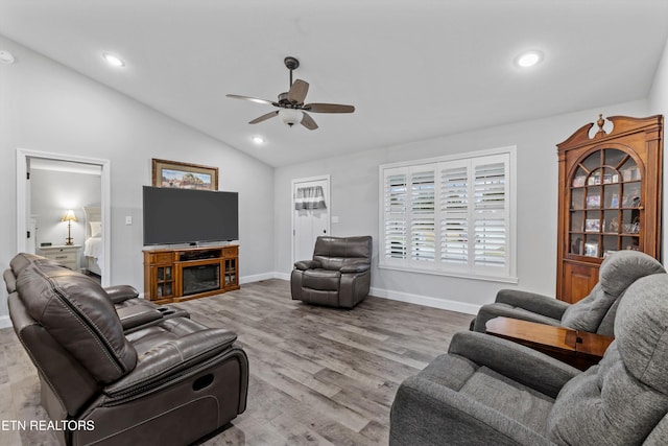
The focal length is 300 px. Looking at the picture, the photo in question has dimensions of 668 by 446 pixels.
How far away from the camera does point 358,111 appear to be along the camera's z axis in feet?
12.8

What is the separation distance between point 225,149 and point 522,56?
4.96 meters

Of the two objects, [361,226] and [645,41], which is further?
[361,226]

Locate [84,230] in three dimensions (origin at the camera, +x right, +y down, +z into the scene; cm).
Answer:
(-572, 17, 680)

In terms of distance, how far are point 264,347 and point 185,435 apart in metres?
1.44

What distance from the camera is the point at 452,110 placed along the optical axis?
142 inches

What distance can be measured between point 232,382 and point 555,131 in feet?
13.6

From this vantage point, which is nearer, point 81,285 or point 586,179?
point 81,285

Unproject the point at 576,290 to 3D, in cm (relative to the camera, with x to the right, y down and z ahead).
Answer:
(236, 66, 290)

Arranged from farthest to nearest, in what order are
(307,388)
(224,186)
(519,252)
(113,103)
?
(224,186)
(113,103)
(519,252)
(307,388)

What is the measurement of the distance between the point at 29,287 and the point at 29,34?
409 cm

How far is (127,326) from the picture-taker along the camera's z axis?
2.15 metres

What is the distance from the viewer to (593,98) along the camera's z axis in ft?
10.1

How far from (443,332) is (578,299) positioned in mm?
1331

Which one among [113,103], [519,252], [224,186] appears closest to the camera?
[519,252]

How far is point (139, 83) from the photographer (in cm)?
416

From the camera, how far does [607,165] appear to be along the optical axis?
270 cm

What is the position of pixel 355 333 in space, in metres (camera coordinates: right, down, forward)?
(0.24, 1.25, 3.37)

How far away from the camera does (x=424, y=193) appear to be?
4469mm

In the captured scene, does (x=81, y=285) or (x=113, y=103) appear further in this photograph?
(x=113, y=103)

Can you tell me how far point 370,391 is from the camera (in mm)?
2246

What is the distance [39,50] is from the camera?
12.5 ft

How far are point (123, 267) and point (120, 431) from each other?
12.9 ft
